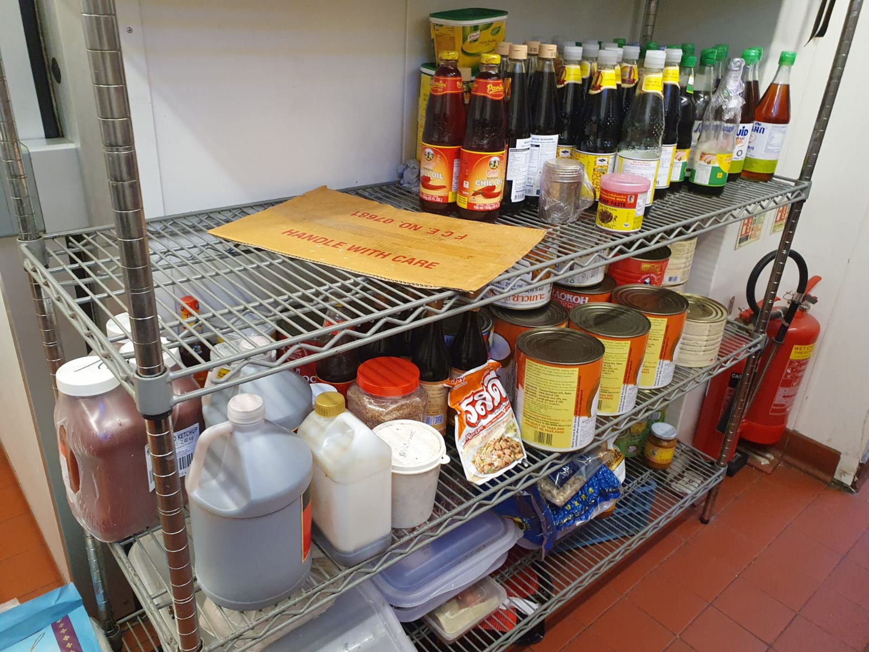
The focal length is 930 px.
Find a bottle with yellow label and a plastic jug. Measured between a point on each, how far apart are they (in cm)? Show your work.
Bottle with yellow label: pixel (645, 124), depth ≈ 168.0 cm
Plastic jug: pixel (250, 509), depth ≈ 121.5 cm
Gap in the image plane ≈ 86.5 cm
Depth gap = 168.0 - 121.5 = 46.5 cm
Straight-line distance = √(gap in the image plane² + depth gap²) = √(86.5² + 46.5²) = 98.2 cm
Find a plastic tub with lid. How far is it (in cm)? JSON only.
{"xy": [102, 451], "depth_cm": 130.2}
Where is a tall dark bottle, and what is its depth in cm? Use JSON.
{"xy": [516, 131], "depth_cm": 161.4}
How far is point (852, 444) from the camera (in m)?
2.383
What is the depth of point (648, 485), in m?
2.213
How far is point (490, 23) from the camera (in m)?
1.654
